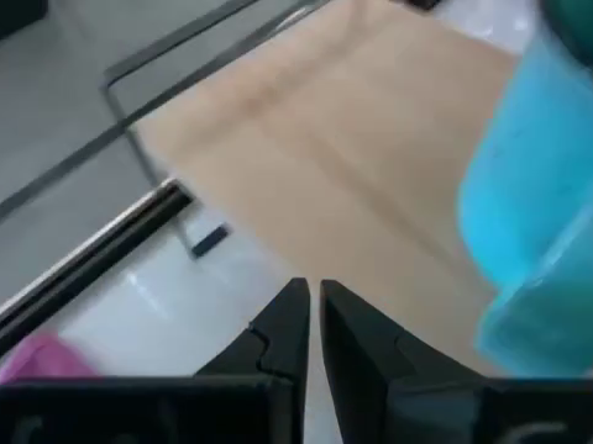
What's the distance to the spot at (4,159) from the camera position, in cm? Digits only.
152.2
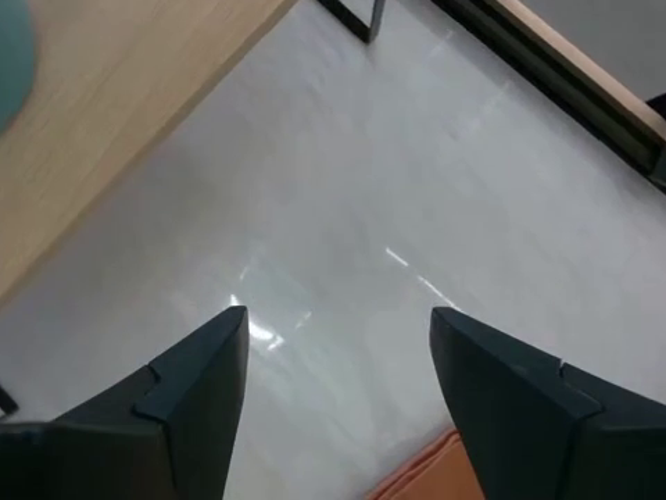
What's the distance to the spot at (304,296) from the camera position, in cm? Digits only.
34.2
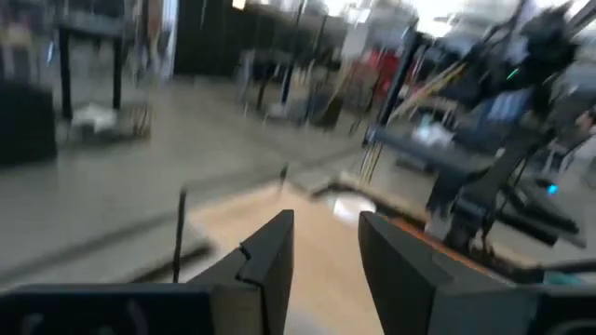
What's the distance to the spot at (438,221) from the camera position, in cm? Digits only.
84.8
